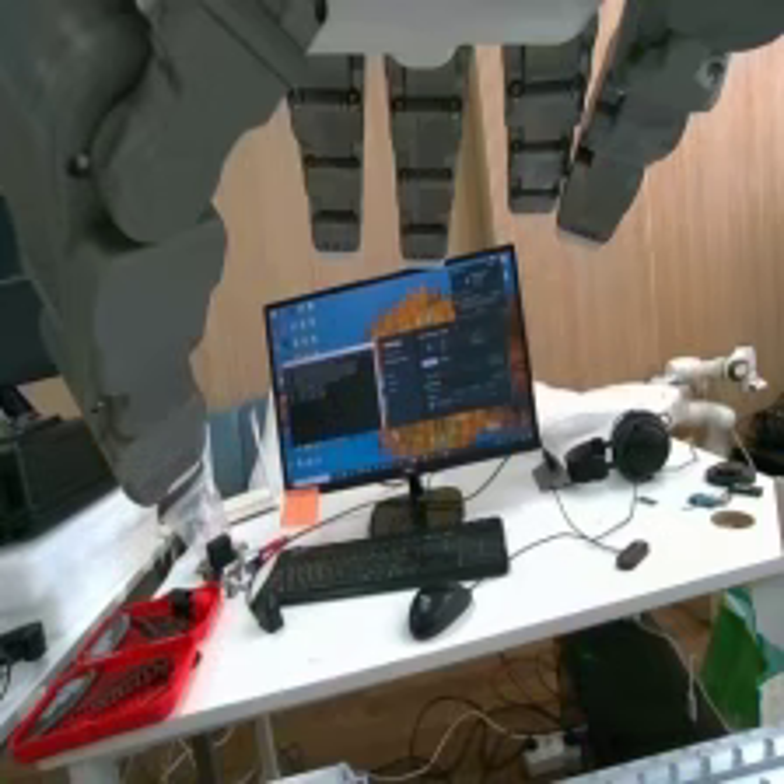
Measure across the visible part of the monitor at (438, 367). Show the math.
True size ~ 52.8 cm
Opposite edges: (276, 388), (526, 357)
Size in pixels = sqrt((526 - 276)**2 + (388 - 357)**2) = 252 px
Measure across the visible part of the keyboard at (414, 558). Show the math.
True size ~ 42.8 cm
Opposite edges: (267, 581), (505, 545)
Size in pixels = sqrt((505 - 267)**2 + (581 - 545)**2) = 241 px
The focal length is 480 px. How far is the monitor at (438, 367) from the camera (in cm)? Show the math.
Depth = focal length * true size / size in pixels = 480 * 52.8 / 252 = 100.6 cm
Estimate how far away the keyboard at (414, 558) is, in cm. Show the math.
Depth = focal length * true size / size in pixels = 480 * 42.8 / 241 = 85.2 cm
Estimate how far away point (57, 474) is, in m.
0.95
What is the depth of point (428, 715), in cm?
163.9
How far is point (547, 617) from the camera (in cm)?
65.4
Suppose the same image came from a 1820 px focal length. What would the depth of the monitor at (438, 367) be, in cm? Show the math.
Depth = focal length * true size / size in pixels = 1820 * 52.8 / 252 = 381.3 cm
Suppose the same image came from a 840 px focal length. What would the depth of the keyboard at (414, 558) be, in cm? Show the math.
Depth = focal length * true size / size in pixels = 840 * 42.8 / 241 = 149.2 cm
